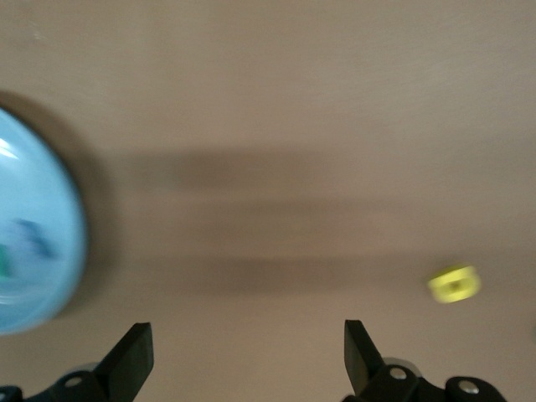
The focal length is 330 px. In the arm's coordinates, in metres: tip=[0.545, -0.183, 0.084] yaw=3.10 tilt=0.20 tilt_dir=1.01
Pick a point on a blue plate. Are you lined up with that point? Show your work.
Blue plate: at (33, 243)
Spot straight below the gripper: (269, 252)
Gap right in the picture ≈ -0.194 m
Gap up in the picture ≈ 0.007 m
Picture right, in the arm's axes = (cos(yaw), sin(yaw)) = (cos(3.10), sin(3.10)) = (-0.999, 0.042)
Picture up, in the arm's axes = (-sin(yaw), cos(yaw)) = (-0.042, -0.999)
Move = gap right × picture right + gap up × picture up = -0.194 × (-0.999, 0.042) + 0.007 × (-0.042, -0.999) = (0.194, -0.015) m
Goal = tip + move = (0.545, -0.183) + (0.194, -0.015) = (0.739, -0.198) m
Length of the move = √(0.194² + (-0.015)²) = 0.195 m
Lined up (within 0.02 m)? 0.195 ≥ 0.02, so no
